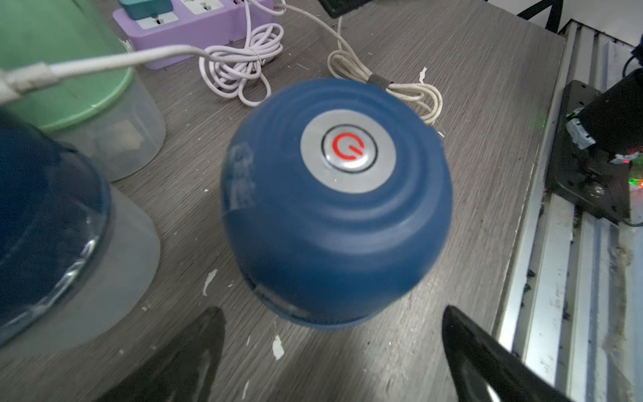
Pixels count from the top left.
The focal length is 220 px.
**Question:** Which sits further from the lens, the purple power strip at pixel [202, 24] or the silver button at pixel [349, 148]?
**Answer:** purple power strip

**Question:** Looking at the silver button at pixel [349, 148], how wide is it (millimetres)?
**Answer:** 18

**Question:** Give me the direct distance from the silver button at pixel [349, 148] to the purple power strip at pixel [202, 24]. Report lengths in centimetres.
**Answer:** 26.0

